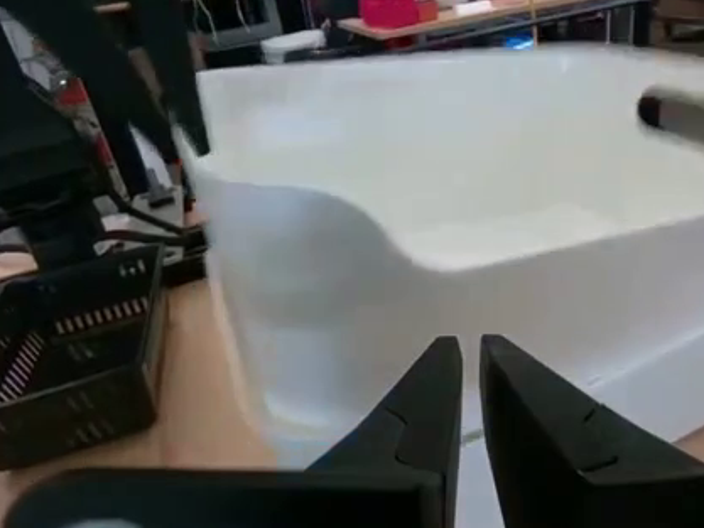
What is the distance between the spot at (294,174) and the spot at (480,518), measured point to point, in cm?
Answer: 15.4 centimeters
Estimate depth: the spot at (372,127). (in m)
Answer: 0.252 meters
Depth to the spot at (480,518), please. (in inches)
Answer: 7.5 inches
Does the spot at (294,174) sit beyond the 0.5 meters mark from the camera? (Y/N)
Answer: N
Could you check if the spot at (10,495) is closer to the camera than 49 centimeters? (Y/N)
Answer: Y
